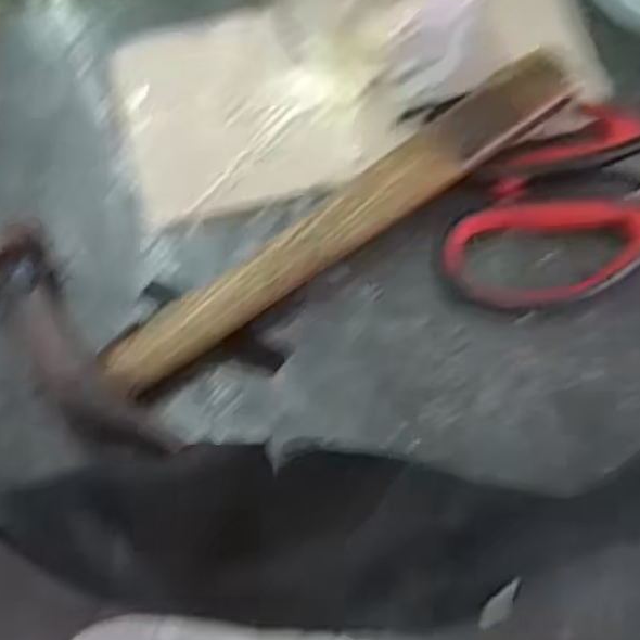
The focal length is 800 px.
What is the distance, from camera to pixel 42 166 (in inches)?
13.68

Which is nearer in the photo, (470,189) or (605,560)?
(605,560)

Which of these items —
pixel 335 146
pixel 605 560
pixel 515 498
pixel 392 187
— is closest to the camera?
pixel 605 560

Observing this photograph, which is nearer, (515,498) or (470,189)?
(515,498)

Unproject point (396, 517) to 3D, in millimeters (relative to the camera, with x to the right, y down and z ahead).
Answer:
(29, 75, 300)

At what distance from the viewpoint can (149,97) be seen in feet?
1.169

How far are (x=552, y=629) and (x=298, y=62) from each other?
253 millimetres

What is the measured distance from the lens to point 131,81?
35.8 centimetres

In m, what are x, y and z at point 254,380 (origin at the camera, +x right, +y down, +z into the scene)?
(-0.027, 0.025, 0.321)

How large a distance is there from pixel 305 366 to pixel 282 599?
92 millimetres

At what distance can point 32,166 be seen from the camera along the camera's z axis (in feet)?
1.139

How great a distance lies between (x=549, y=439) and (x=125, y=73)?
0.793 feet

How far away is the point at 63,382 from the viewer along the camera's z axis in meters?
0.298

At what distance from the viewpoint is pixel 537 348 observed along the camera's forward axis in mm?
330

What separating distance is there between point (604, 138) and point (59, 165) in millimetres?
235

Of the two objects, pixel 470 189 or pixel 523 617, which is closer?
pixel 523 617

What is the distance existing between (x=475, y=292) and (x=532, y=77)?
0.285 feet

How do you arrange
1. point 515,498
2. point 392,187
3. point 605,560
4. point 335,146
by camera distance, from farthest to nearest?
1. point 335,146
2. point 392,187
3. point 515,498
4. point 605,560

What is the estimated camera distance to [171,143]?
0.351 meters

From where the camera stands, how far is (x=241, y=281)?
30.9 cm

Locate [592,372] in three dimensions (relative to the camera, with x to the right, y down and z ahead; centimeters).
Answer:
(10.9, 2.2, 32.8)

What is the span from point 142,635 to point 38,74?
0.253m

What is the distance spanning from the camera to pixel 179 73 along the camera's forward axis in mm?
361
